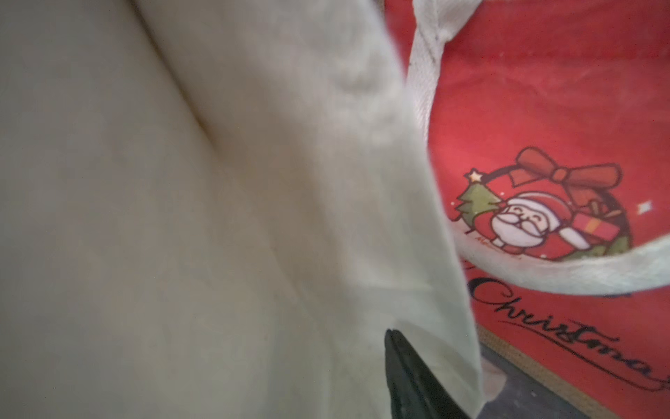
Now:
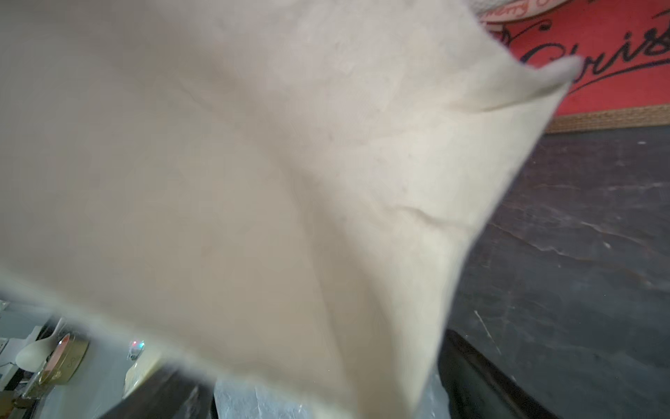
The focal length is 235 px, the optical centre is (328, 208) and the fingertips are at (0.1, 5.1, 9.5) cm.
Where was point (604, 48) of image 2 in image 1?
[535, 312]
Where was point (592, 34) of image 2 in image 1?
[531, 299]
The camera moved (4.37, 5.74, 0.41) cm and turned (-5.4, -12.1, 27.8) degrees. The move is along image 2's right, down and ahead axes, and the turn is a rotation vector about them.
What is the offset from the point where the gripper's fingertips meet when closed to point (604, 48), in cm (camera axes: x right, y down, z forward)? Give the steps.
In image 1: (535, 312)
Lens distortion: small, but non-square pixels can throw off triangulation
Depth ≈ 14.2 cm
Right of the camera ≈ 16.7 cm
Down from the camera ≈ -9.0 cm
From the fingertips = (right, down, depth) - fingertips = (16.7, -9.0, 14.2) - (0.1, 5.1, 9.5) = (16.6, -14.1, 4.7) cm
Would closing now pinch that exact spot? no
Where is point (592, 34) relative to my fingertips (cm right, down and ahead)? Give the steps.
In image 1: (531, 299)
Lens distortion: small, but non-square pixels can throw off triangulation
Depth ≈ 14.1 cm
Right of the camera ≈ 15.9 cm
Down from the camera ≈ -9.8 cm
From the fingertips = (right, down, depth) - fingertips = (15.9, -9.8, 14.1) - (0.1, 5.1, 9.5) = (15.8, -14.9, 4.6) cm
Would closing now pinch that exact spot? no
